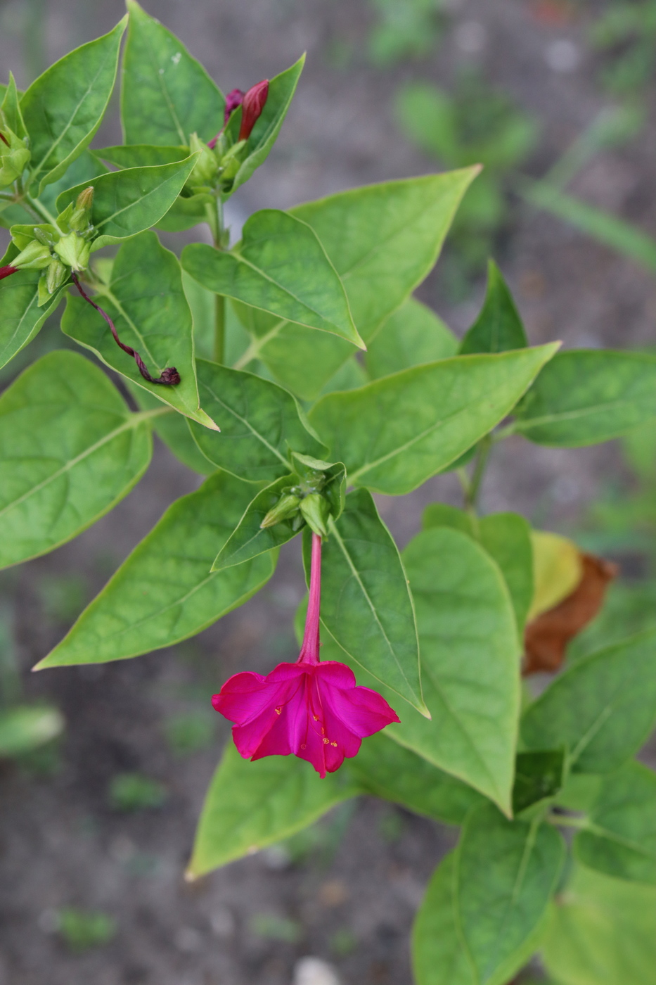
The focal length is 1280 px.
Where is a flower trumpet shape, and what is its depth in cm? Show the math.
Position in the image: (302, 701)
Endpoints: (283, 755), (320, 538)
Apparent size = √((320 - 283)² + (755 - 538)²) = 220 px
Actual size ≈ 4.2 cm
Depth = focal length × actual size / apparent size = 1280 × 4.2 / 220 = 24.4 cm
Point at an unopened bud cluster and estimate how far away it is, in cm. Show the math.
Position in the image: (56, 245)
Endpoints: (39, 304), (93, 189)
Apparent size = √((93 - 39)² + (304 - 189)²) = 127 px
Actual size ≈ 2.4 cm
Depth = focal length × actual size / apparent size = 1280 × 2.4 / 127 = 24.2 cm
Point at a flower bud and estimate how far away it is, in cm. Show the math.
Position in the image: (253, 107)
Endpoints: (241, 139), (263, 79)
Apparent size = √((263 - 241)² + (139 - 79)²) = 64 px
Actual size ≈ 1.3 cm
Depth = focal length × actual size / apparent size = 1280 × 1.3 / 64 = 26.0 cm
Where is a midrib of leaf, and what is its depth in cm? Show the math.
Position in the image: (368, 602)
Endpoints: (329, 519), (414, 696)
Apparent size = √((414 - 329)² + (696 - 519)²) = 196 px
Actual size ≈ 3.9 cm
Depth = focal length × actual size / apparent size = 1280 × 3.9 / 196 = 25.5 cm
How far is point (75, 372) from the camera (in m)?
0.29
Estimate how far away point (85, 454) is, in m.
0.28
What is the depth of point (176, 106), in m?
0.27
